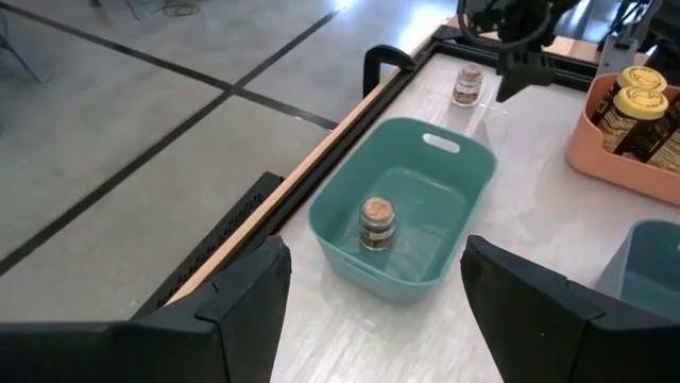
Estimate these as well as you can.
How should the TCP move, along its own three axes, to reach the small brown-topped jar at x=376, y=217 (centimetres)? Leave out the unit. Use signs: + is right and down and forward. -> 2.4, 8.8, 23.0
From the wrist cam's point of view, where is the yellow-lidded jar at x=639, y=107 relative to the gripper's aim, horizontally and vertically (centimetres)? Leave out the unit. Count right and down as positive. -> 32.3, -1.6
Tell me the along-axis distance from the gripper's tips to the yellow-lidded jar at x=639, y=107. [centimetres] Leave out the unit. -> 29.9
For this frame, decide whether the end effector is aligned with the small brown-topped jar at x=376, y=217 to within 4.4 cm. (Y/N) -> N
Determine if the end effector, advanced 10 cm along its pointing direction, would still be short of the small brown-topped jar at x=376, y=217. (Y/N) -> Y
